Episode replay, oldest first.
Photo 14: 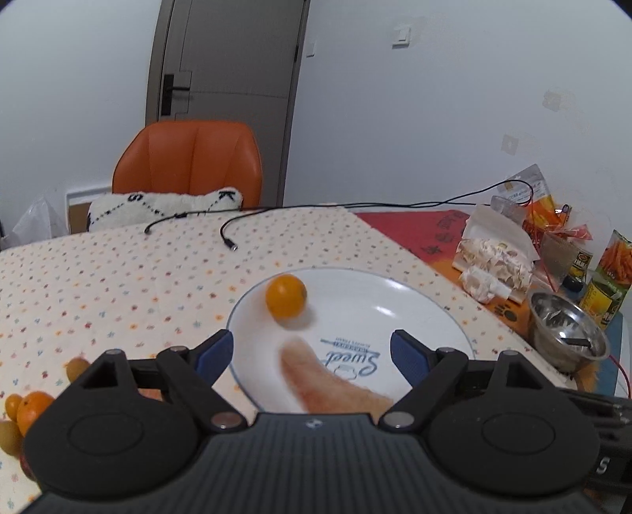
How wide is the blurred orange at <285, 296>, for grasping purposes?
3.7 cm
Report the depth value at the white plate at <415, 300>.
28.8 cm
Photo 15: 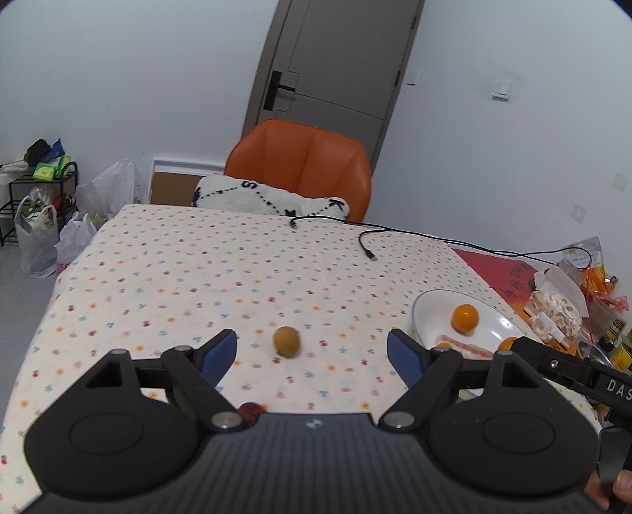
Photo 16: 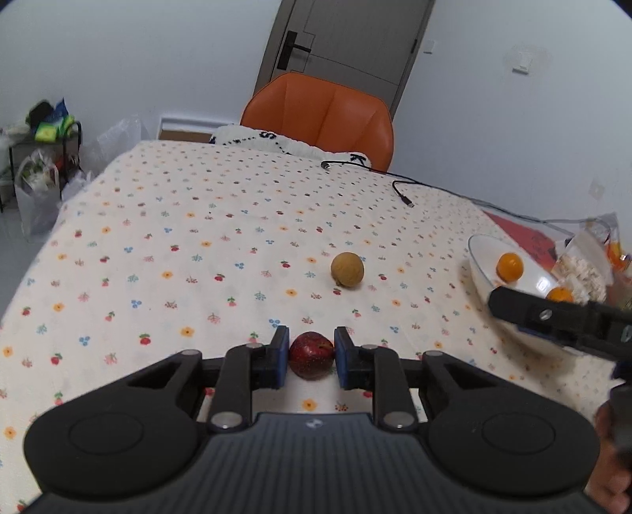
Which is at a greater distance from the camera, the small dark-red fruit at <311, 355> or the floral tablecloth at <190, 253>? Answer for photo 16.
The floral tablecloth
